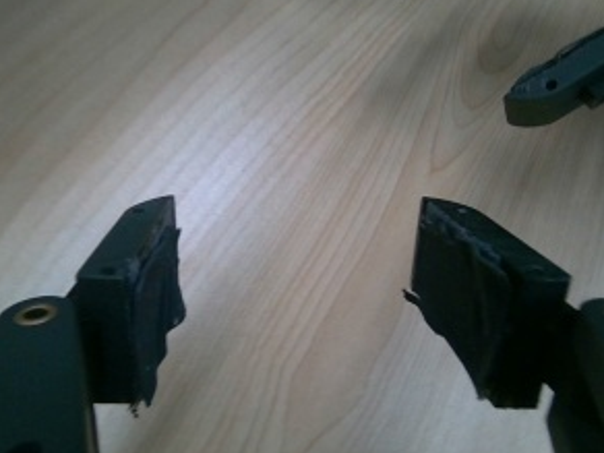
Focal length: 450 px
Q1. Which has the larger depth value, the spot at pixel 576,27 or the spot at pixel 156,118? Answer in JSON.
A1. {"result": "spot at pixel 576,27"}

Q2. What depth would a depth sensor at the camera report for the spot at pixel 549,218? I need it in inches. Roughly is fine. Answer in JSON.
A2. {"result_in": 8}

Q3. How far from the spot at pixel 549,218 is the spot at pixel 576,27? I need it in inches. Roughly is fine. Answer in JSON.
A3. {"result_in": 6}

Q4. Could you estimate how far the spot at pixel 545,67 is from the camera? I need it in inches. Roughly is fine. Answer in JSON.
A4. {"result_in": 6}

Q5. Say which is more distant from the camera: the spot at pixel 431,274 or the spot at pixel 129,108. Answer in JSON.
A5. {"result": "spot at pixel 129,108"}

Q6. Estimate the distance between the camera and the spot at pixel 323,154. I need it in inches. Roughly is fine. Answer in JSON.
A6. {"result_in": 7}

Q7. How much distance lies between the spot at pixel 323,154 and the spot at pixel 545,67, point to point? I need it in inches. Roughly is fine. Answer in JSON.
A7. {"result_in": 3}

